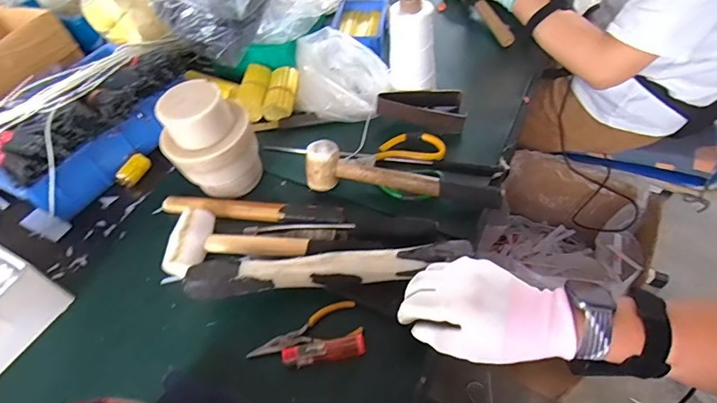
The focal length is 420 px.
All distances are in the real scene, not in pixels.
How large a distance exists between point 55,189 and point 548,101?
0.985 meters

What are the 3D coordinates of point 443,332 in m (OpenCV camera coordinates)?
(0.078, 0.120, 0.388)

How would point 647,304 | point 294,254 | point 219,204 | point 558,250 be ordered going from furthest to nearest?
point 558,250, point 219,204, point 294,254, point 647,304

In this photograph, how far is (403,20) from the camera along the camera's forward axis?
1.950ft

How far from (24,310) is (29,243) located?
156mm

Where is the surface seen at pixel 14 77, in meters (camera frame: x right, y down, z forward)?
(-0.566, -0.205, 0.709)

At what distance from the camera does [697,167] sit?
932 millimetres

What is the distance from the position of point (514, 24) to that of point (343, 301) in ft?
2.086

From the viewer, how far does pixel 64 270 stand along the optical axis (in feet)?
1.885

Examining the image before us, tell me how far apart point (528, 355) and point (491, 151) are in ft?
1.074

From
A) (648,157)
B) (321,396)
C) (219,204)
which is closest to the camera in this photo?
(321,396)

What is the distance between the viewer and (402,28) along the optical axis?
0.602 metres

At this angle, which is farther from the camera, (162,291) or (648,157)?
(648,157)

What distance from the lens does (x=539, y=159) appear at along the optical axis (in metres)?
1.008

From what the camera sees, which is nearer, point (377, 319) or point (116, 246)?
point (377, 319)

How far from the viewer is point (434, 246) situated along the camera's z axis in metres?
0.479

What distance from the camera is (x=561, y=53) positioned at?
75.6cm

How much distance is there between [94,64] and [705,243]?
1774 mm

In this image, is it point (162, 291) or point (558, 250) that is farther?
point (558, 250)

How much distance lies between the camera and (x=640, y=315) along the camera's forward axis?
0.352 metres

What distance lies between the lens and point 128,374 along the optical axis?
474mm

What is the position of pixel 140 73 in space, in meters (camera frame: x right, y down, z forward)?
(-0.321, -0.190, 0.630)

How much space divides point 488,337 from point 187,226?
0.375m
